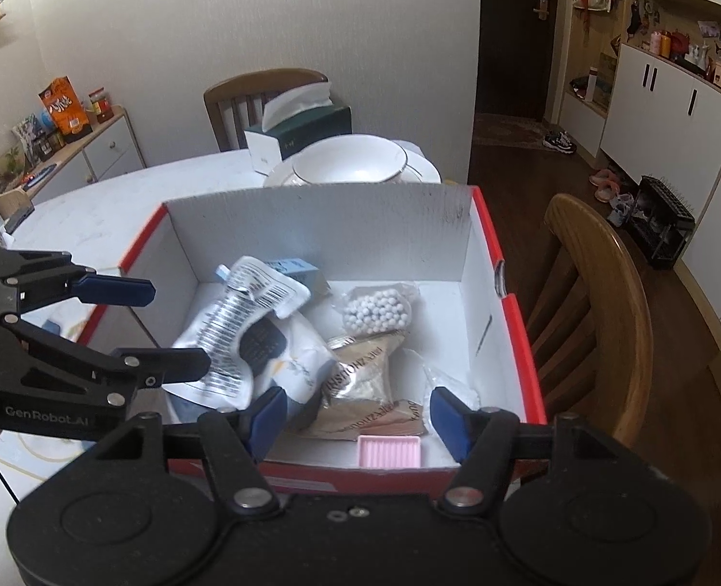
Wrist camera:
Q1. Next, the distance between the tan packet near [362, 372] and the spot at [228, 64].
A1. roughly 119.8 centimeters

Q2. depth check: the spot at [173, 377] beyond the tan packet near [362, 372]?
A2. no

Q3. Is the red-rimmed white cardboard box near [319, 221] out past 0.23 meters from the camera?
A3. yes

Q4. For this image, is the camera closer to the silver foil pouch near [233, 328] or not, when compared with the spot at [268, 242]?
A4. yes

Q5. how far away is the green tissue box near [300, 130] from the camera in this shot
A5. roughly 46.3 centimeters

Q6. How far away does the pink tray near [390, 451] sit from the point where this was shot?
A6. roughly 23.2 centimeters

